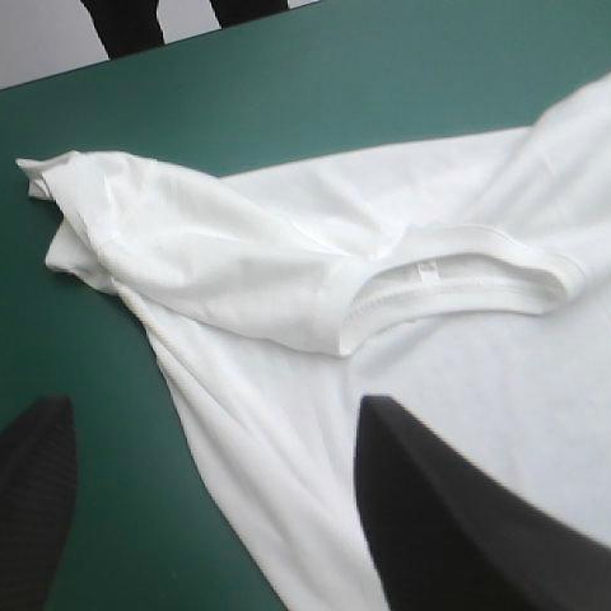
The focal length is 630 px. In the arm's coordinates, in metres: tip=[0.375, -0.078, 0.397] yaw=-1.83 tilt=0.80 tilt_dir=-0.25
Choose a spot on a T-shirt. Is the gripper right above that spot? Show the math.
T-shirt: pixel (297, 289)
Where the gripper would land: (228, 531)
Offset right in the image ~ 0.058 m
Offset up in the image ~ 0.167 m
Image right, in the arm's axes = (cos(yaw), sin(yaw)) = (cos(-1.83), sin(-1.83)) = (-0.256, -0.967)
Image up, in the arm's axes = (-sin(yaw), cos(yaw)) = (0.967, -0.256)
Move = offset right * image right + offset up * image up = 0.058 * (-0.256, -0.967) + 0.167 * (0.967, -0.256) = (0.147, -0.099) m
Goal = tip + move = (0.375, -0.078) + (0.147, -0.099) = (0.522, -0.177) m
Distance to move = sqrt(0.147**2 + (-0.099)**2) = 0.177 m
Lined up (within 0.02 m)? 0.177 >= 0.02, so no
